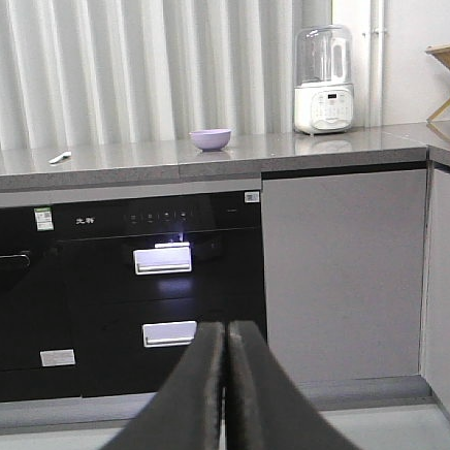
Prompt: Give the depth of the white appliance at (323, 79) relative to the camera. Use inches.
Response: 71.3 inches

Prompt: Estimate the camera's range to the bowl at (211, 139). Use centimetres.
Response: 155.1 centimetres

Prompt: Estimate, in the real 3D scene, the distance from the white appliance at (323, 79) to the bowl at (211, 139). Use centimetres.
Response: 53.4 centimetres

